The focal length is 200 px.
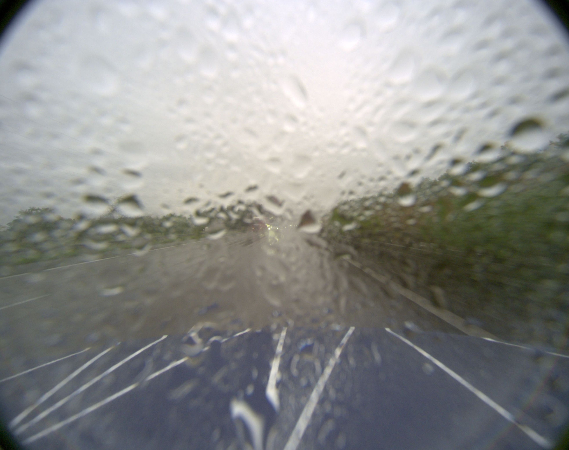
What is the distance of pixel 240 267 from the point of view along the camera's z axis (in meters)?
7.93

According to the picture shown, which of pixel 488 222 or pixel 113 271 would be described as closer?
pixel 488 222

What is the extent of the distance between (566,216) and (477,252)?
41.0 inches

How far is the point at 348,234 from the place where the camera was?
1085 cm

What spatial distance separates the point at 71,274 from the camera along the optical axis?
7.86m

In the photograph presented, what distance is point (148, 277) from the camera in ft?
22.2

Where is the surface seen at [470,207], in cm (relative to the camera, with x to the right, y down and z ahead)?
(366, -39, 396)

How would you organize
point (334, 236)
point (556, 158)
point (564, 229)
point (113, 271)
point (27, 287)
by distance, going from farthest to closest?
point (556, 158) → point (334, 236) → point (113, 271) → point (27, 287) → point (564, 229)

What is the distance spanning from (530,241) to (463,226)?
1.34 meters

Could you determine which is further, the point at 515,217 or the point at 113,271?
the point at 113,271

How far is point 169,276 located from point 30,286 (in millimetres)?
3918

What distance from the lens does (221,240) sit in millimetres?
24289

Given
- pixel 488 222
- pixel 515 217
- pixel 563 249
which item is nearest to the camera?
pixel 563 249

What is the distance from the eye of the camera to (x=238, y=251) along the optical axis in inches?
508

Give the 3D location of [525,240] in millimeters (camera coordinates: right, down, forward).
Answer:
(3356, 185, 2794)

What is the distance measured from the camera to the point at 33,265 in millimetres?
10277

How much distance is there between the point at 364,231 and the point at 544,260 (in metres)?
7.11

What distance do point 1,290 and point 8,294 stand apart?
31.5 inches

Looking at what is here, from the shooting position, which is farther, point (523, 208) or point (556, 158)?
point (556, 158)

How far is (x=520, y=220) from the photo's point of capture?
304cm

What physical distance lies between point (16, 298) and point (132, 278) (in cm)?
239

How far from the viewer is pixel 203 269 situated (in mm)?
7737

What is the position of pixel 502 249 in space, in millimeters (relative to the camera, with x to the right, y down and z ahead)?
(3354, 348, 3093)
